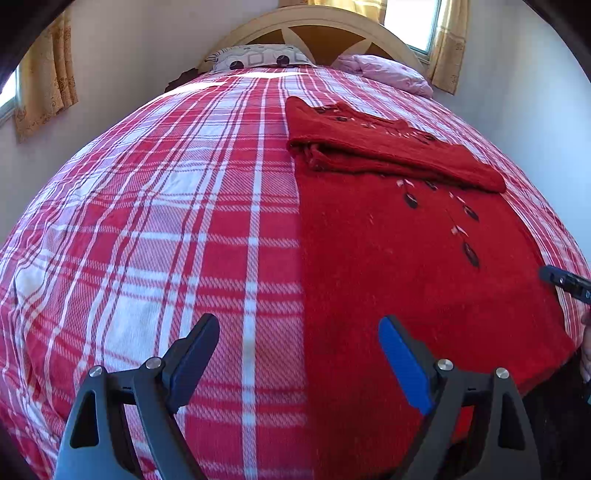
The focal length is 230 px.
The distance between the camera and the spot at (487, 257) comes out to seventeen centimetres.
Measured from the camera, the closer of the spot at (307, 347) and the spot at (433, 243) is the spot at (307, 347).
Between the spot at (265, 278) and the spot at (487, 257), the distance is twenty-two centimetres.
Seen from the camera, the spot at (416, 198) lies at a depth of twenty-two centimetres.
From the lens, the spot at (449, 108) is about one hundred thirty-seven centimetres away.
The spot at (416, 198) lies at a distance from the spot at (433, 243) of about seven centimetres.
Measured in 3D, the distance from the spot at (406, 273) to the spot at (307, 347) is nine centimetres.
